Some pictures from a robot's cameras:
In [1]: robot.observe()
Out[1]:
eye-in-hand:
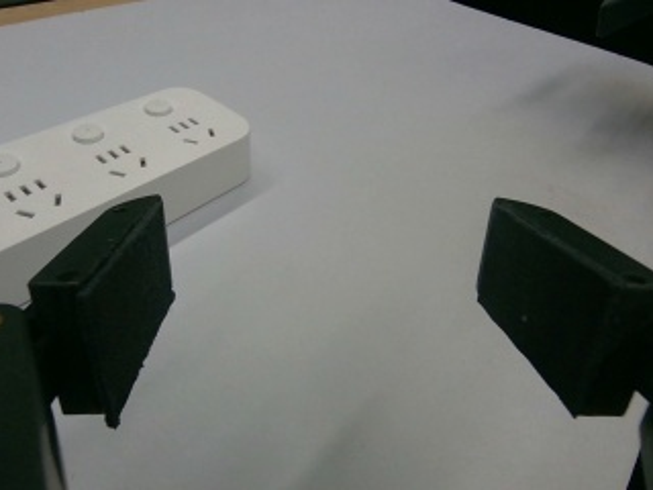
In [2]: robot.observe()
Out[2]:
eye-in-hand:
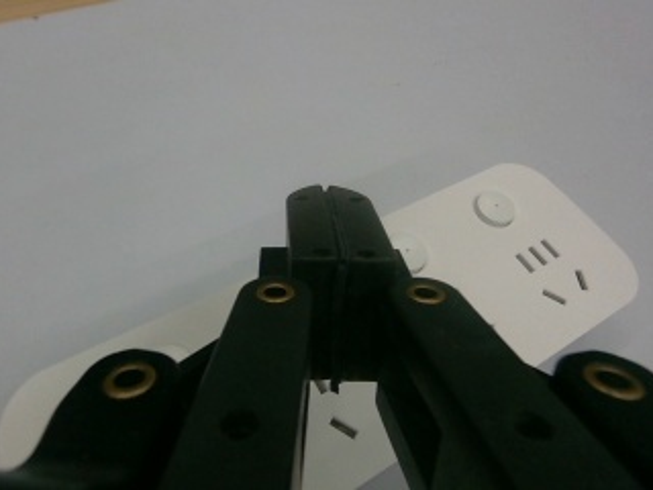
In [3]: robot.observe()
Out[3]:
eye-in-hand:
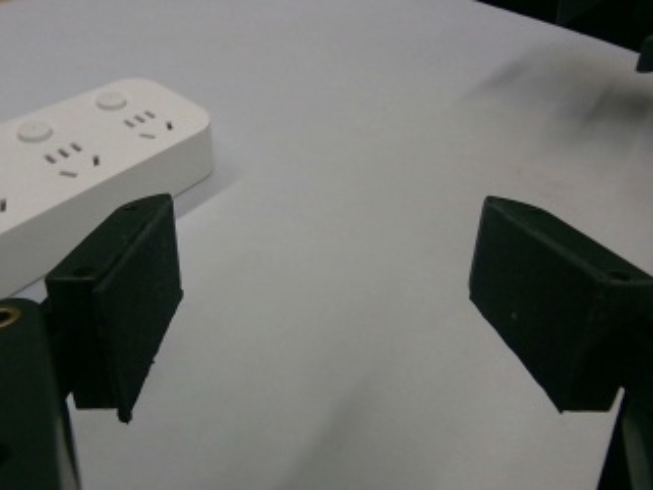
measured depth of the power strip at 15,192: 16.9 centimetres.
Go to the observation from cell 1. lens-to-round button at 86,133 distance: 21.0 centimetres.
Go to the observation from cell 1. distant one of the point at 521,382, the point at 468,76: The point at 468,76.
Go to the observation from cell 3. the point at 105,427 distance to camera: 14.3 centimetres.
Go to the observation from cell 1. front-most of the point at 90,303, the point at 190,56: The point at 90,303.
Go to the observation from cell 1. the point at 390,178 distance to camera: 28.2 centimetres.
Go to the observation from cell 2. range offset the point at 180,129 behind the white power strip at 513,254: 5.5 centimetres.
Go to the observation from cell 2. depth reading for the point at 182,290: 16.8 centimetres.
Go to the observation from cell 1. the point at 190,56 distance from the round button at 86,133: 19.9 centimetres.
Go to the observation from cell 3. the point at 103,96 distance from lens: 22.2 centimetres.
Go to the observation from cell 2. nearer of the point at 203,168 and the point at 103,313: The point at 103,313.
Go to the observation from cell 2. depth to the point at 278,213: 19.4 centimetres.
